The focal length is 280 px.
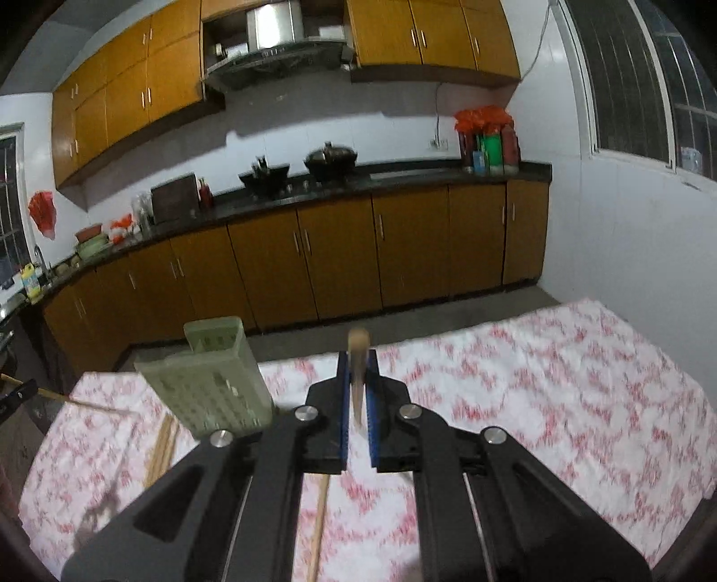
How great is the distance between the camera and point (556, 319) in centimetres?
42.9

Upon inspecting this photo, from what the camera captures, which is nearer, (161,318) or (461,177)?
(461,177)

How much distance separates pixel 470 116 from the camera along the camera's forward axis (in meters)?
1.525

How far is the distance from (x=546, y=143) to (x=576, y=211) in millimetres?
492

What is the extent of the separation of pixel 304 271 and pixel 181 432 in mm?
1199

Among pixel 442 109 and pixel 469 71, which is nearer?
pixel 469 71

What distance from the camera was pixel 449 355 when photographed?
1.318ft

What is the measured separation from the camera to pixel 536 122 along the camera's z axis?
1.267 meters

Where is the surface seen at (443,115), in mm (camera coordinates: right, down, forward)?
(631, -1280, 1631)

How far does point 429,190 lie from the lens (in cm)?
132.7

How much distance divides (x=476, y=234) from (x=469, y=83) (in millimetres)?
1222

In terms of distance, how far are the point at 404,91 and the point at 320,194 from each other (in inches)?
42.78

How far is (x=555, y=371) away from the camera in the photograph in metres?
0.323

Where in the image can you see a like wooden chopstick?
(357, 359)

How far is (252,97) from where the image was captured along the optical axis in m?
1.449

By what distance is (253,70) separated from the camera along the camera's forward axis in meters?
1.143

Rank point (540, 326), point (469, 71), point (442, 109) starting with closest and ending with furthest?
point (540, 326) → point (469, 71) → point (442, 109)

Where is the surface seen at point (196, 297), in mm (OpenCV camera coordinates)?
(-952, 30, 1440)
